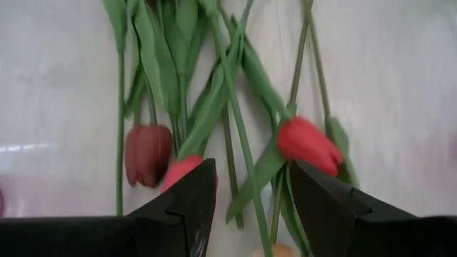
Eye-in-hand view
- Looking through the back of a transparency of this image, is the green stem at (121, 64) on the right or left of the red-pink tulip at (305, 145)?
A: right
B: left
- A
- Sweeping right in the camera image, does the gripper travel away from or toward the green leaf at (115, 14)?
A: away from
B: toward
- A
- Does nudging the red-pink tulip at (305, 145) toward the left edge of the picture mean closing in on the green leaf at (115, 14) sideways?
A: yes
B: no
- A
- With pixel rows counted downward from the top edge, which has the smaller row number, the red-pink tulip at (305, 145) or the green stem at (121, 64)?
A: the green stem
B: the red-pink tulip
- A
